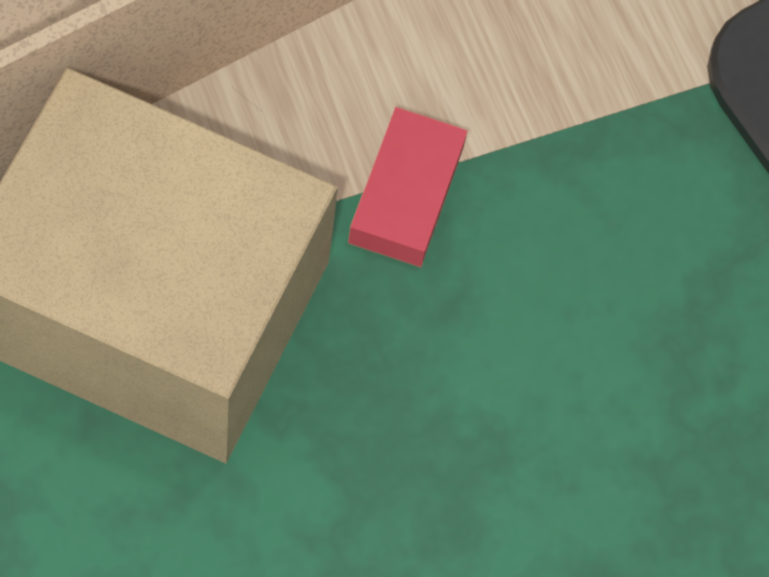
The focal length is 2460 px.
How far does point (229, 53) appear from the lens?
838 millimetres

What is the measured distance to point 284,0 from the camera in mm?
827

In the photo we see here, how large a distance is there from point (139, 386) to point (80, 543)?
0.057 m

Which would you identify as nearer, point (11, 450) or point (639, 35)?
point (11, 450)

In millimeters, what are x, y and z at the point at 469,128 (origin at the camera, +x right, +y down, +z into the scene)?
(29, -55, 842)

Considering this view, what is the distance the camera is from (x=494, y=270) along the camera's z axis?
822mm

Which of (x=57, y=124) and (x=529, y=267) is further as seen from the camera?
(x=529, y=267)

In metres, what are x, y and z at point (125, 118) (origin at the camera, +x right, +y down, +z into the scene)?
(-0.081, -0.053, 0.767)

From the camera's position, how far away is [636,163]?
84.2 cm

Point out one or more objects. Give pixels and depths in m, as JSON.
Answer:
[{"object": "block", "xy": [408, 187], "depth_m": 0.817}]

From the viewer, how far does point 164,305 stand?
2.439ft

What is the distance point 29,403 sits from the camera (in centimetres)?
79.2

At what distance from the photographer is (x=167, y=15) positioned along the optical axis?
0.789m

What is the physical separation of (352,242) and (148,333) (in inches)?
4.14

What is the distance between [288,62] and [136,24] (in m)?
0.081

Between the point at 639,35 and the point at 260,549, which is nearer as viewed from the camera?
the point at 260,549

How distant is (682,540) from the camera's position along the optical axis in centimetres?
79.0

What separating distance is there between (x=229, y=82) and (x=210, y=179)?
0.294 ft
